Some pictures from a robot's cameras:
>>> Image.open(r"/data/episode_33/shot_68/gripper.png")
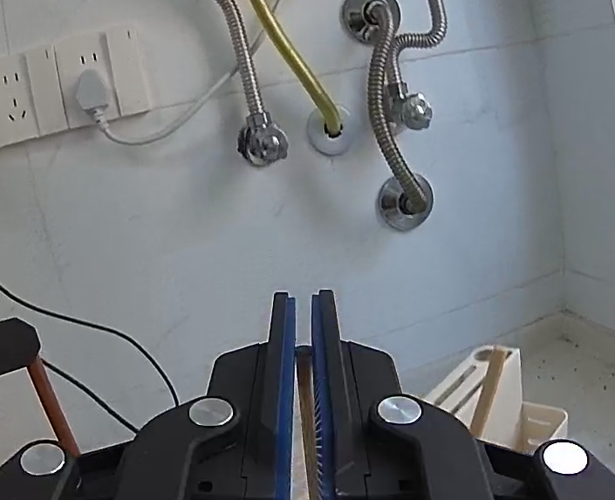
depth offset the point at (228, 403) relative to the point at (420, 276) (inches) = -21.0
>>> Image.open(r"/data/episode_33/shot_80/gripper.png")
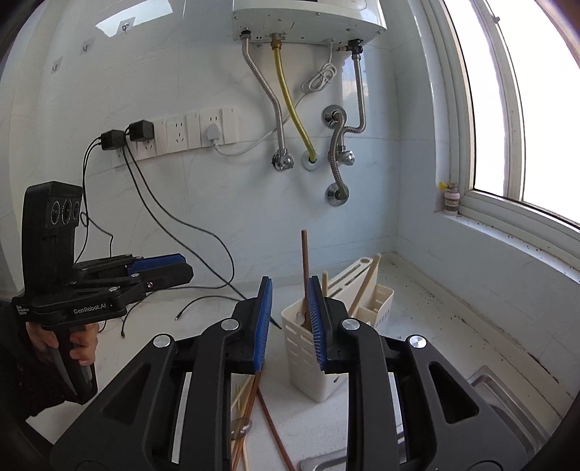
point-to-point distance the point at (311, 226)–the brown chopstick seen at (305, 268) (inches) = 12.0
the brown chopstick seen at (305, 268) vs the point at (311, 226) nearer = brown chopstick seen at (305, 268)
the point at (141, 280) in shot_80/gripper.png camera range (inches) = 5.4
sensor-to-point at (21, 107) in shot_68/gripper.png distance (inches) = 18.4
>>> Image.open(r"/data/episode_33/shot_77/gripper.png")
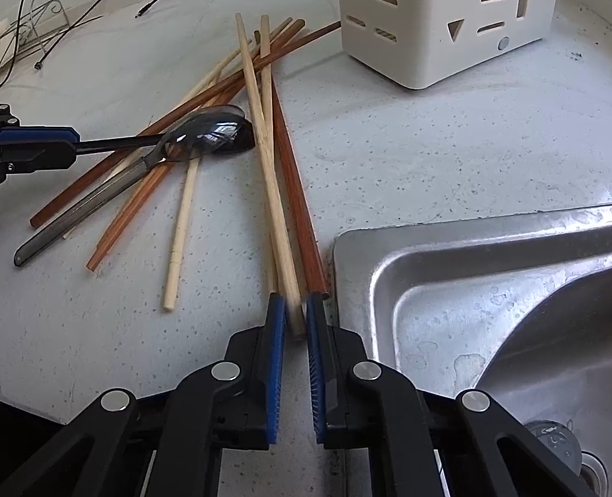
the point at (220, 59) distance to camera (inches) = 9.8
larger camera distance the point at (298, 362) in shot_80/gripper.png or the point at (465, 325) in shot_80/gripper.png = point at (465, 325) in shot_80/gripper.png
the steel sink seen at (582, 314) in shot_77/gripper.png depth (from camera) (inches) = 6.4
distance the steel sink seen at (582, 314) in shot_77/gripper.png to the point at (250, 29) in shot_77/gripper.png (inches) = 13.6
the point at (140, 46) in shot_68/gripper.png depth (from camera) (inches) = 19.1
